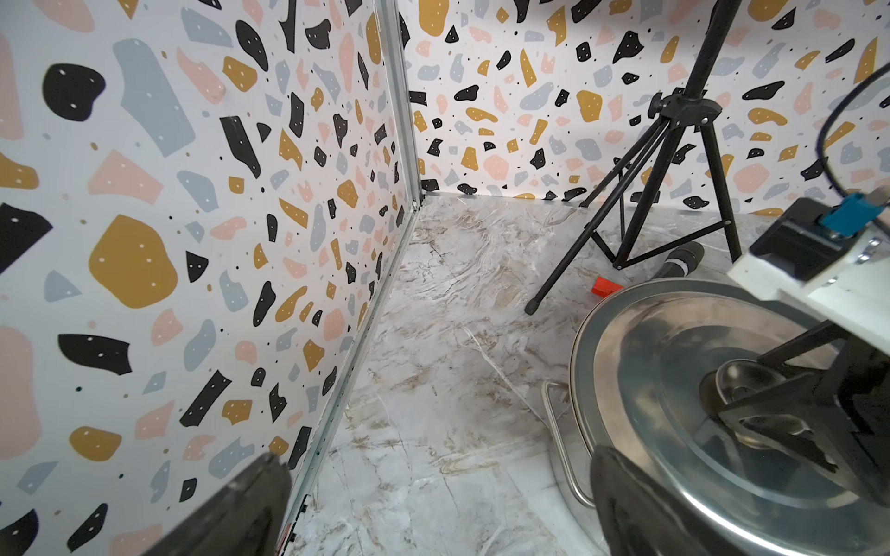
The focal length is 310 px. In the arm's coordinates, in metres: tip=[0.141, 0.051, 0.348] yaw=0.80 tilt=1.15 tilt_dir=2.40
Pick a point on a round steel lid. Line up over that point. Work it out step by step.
Round steel lid: at (669, 329)
Where the gripper would land: (456, 535)
Gap right in the image ≈ 0.201 m
Gap up in the image ≈ 0.132 m
Image right, in the arm's axes = (cos(yaw), sin(yaw)) = (cos(0.80), sin(0.80)) = (0.697, 0.717)
Image up, in the arm's axes = (-sin(yaw), cos(yaw)) = (-0.717, 0.697)
Move = gap right * image right + gap up * image up = 0.201 * (0.697, 0.717) + 0.132 * (-0.717, 0.697) = (0.045, 0.236) m
Target = tip + move = (0.141, 0.051) + (0.045, 0.236) = (0.186, 0.287) m
Distance to move = sqrt(0.045^2 + 0.236^2) = 0.240 m
Lined up before the move (within 0.02 m)? 0.240 >= 0.02, so no
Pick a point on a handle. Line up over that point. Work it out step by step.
Handle: at (579, 493)
Where the gripper would land: (456, 535)
Gap right in the image ≈ 0.096 m
Gap up in the image ≈ 0.016 m
Image right, in the arm's axes = (cos(yaw), sin(yaw)) = (cos(0.80), sin(0.80)) = (0.697, 0.717)
Image up, in the arm's axes = (-sin(yaw), cos(yaw)) = (-0.717, 0.697)
Move = gap right * image right + gap up * image up = 0.096 * (0.697, 0.717) + 0.016 * (-0.717, 0.697) = (0.055, 0.080) m
Target = tip + move = (0.141, 0.051) + (0.055, 0.080) = (0.196, 0.131) m
Distance to move = sqrt(0.055^2 + 0.080^2) = 0.097 m
Lined up before the move (within 0.02 m)? 0.097 >= 0.02, so no
